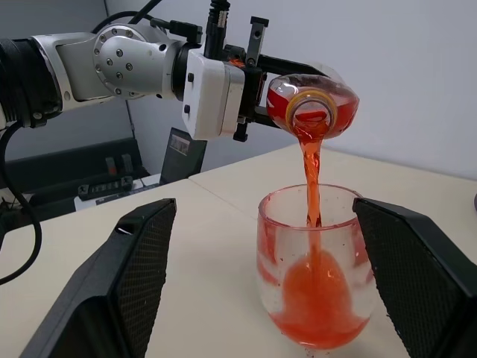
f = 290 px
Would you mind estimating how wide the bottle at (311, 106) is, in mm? 60
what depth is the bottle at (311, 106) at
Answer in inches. 7.4
